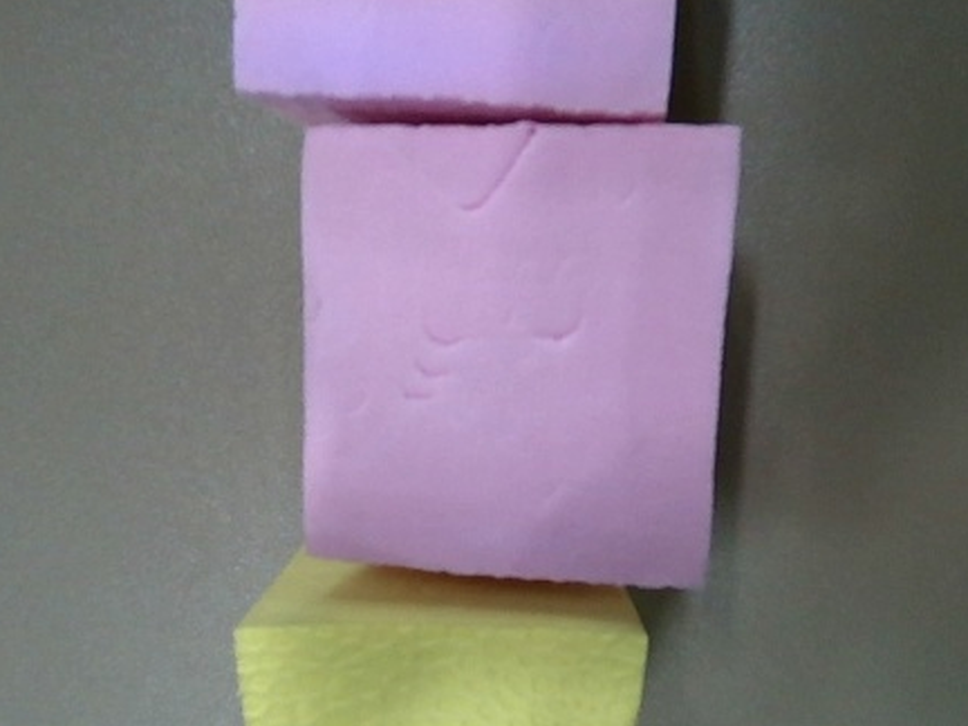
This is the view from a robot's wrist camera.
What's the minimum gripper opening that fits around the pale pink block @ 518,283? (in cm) I'd estimate 5.7 cm.
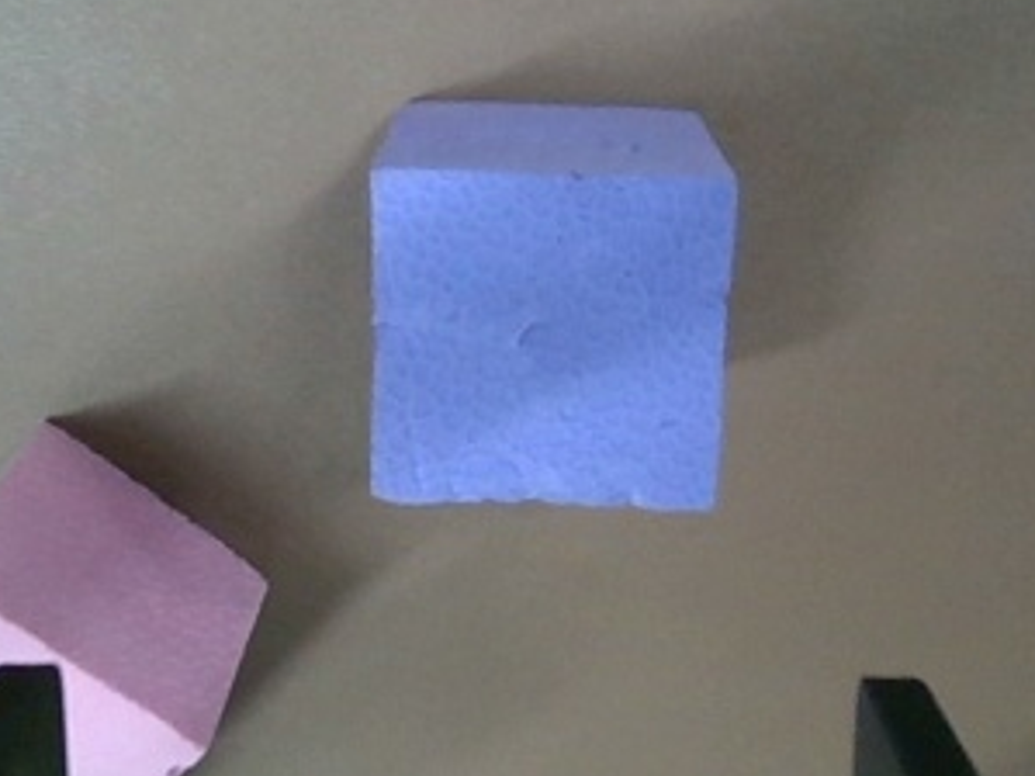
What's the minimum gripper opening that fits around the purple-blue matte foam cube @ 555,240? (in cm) I'd estimate 5.7 cm.
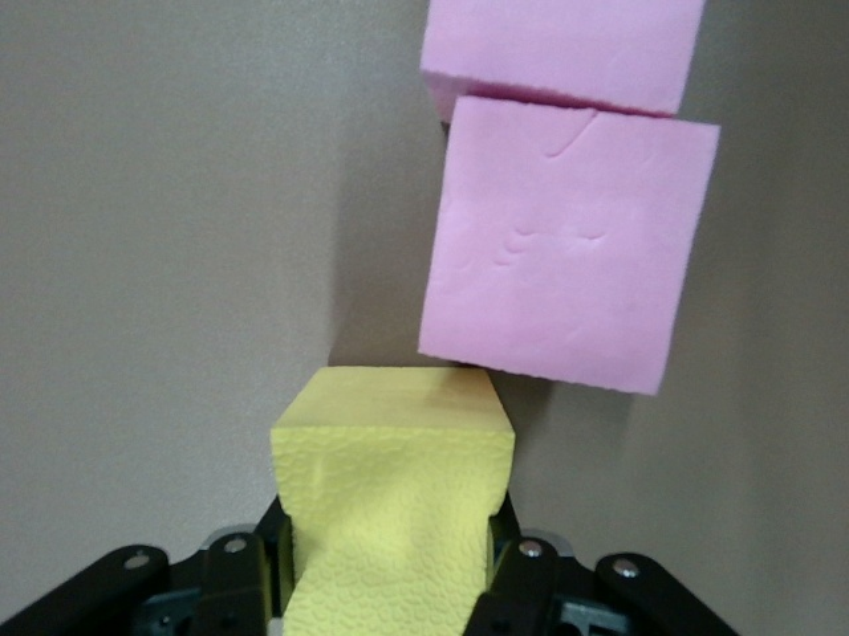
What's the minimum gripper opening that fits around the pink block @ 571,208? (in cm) I'd estimate 5.8 cm.
